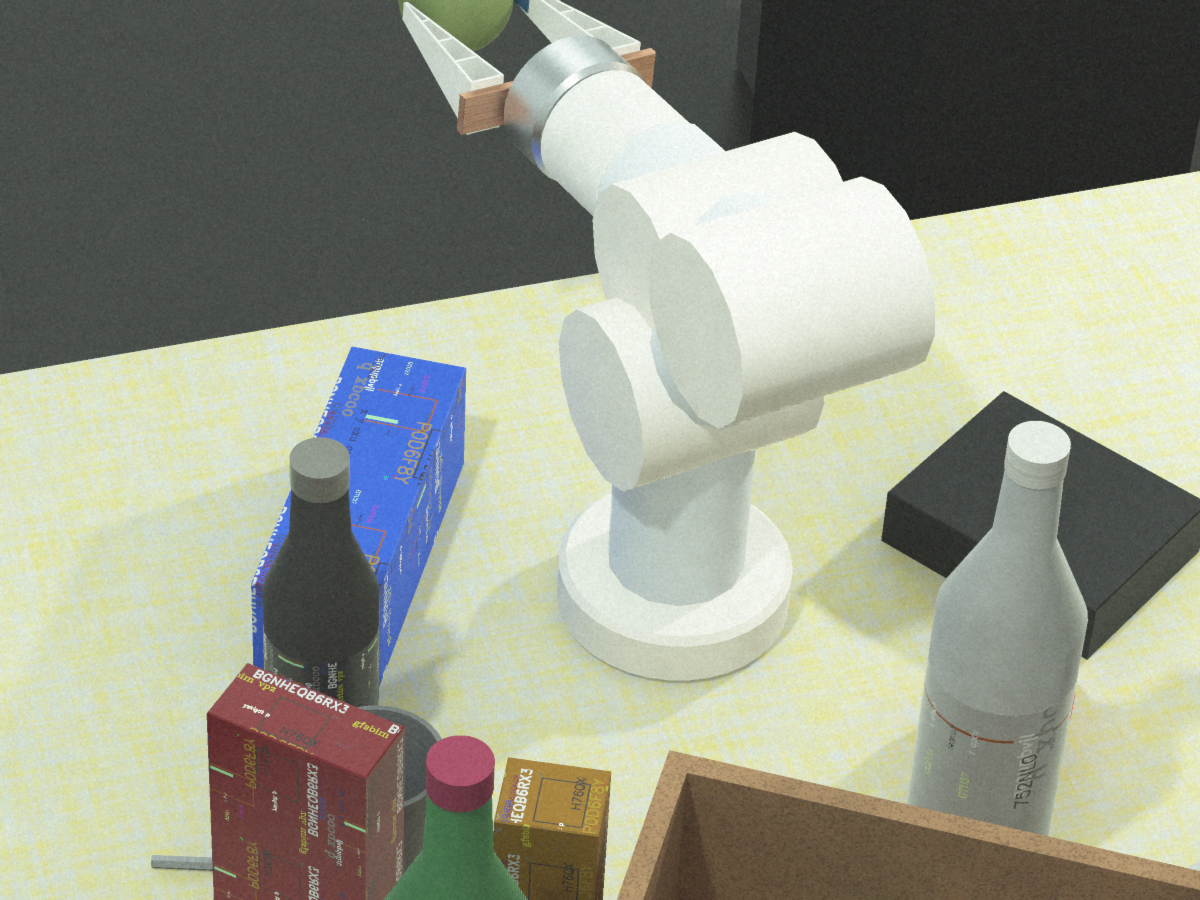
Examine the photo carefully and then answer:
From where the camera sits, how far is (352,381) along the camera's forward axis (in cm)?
220.3

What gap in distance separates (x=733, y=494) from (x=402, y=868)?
0.961 ft

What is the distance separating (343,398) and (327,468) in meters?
0.269

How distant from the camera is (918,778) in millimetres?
2006

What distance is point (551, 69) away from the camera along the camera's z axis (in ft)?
6.939

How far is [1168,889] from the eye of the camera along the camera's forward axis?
183.6cm

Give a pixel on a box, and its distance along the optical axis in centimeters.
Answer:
(1100,516), 220.2 centimeters

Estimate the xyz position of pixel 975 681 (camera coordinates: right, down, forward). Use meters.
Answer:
(0.186, 0.115, 1.925)

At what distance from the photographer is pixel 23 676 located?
2131 millimetres

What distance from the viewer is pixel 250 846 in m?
1.936

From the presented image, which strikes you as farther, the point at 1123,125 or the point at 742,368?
the point at 1123,125

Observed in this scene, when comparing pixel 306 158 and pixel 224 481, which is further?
pixel 306 158

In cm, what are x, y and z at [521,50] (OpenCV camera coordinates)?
(-7.6, -38.8, 376.9)

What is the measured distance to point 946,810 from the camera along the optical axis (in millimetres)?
1995

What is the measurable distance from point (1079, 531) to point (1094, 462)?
0.059 meters

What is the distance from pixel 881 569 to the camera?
2.220m

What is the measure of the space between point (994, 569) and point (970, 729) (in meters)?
0.096
